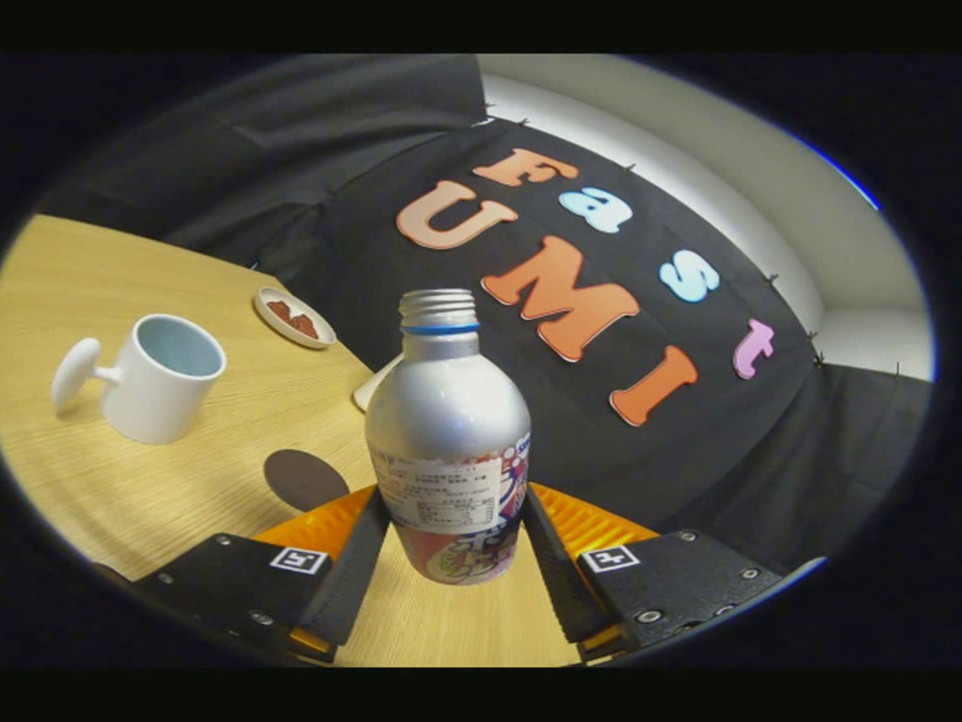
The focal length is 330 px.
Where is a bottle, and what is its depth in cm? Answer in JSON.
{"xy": [448, 441], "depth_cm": 10.0}
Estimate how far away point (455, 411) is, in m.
0.102
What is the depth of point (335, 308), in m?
0.913
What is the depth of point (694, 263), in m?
0.764
